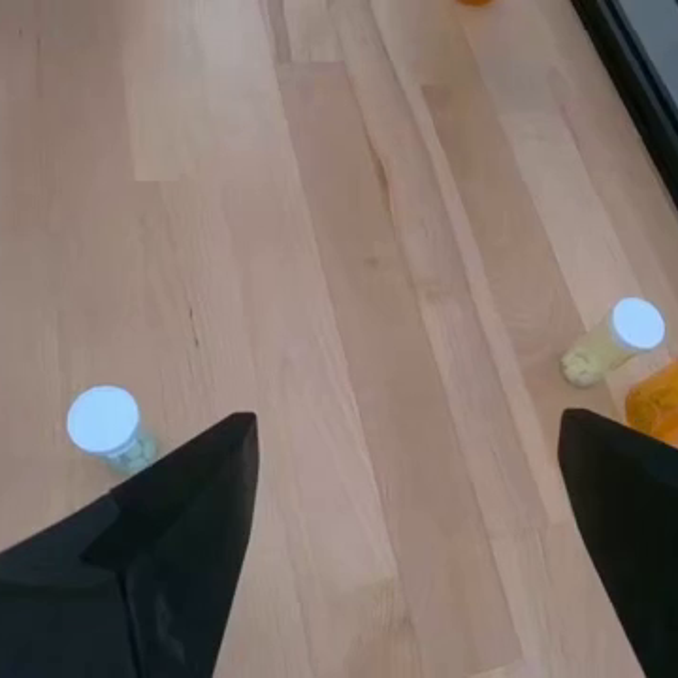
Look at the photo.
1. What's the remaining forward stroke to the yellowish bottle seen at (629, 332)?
Estimated 17.2 cm.
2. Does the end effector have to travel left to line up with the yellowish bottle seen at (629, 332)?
no
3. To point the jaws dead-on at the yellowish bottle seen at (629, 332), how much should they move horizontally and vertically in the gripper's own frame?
Move the gripper 11.4 cm to the right and 4.3 cm down.
